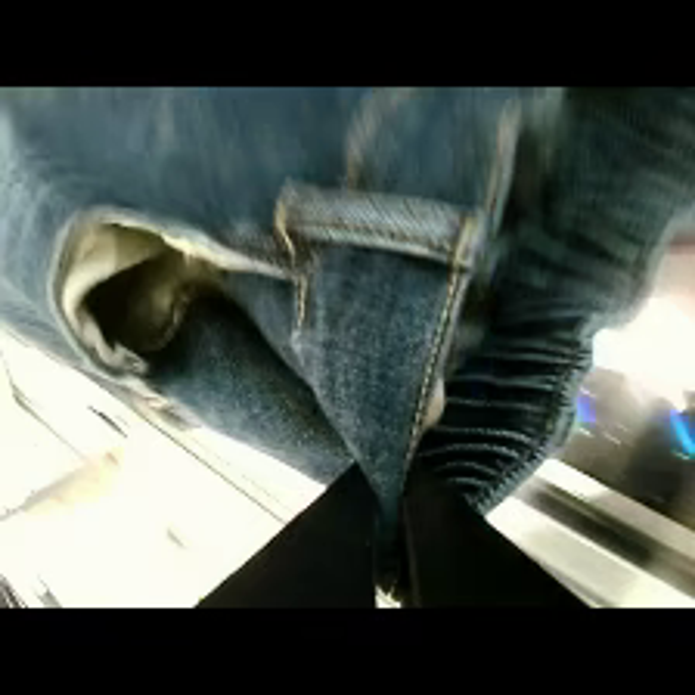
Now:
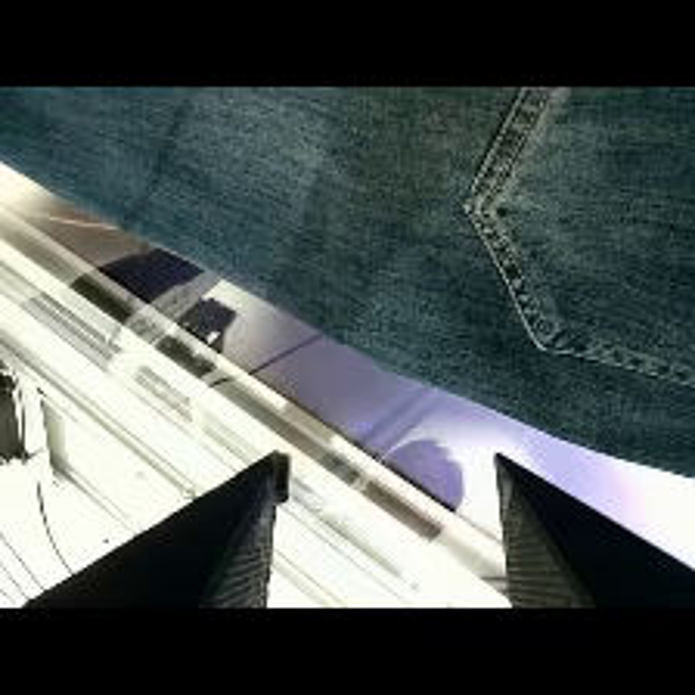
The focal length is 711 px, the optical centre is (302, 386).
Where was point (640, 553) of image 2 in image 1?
on the gripper
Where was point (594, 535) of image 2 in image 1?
on the gripper
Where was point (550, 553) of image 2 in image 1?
on the gripper
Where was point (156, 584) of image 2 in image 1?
on the gripper
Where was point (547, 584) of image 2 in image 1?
on the gripper
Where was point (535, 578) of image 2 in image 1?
on the gripper
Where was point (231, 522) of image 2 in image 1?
on the gripper
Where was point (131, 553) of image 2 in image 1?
on the gripper
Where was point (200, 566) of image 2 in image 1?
on the gripper
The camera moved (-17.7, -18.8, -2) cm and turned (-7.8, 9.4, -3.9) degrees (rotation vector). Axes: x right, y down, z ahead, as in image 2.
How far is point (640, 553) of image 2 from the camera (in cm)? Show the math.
In image 1: it moves with the camera, so can't triangulate
Estimated depth ≈ 11.4 cm
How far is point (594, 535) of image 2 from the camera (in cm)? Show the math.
In image 1: it moves with the camera, so can't triangulate
Estimated depth ≈ 12.1 cm
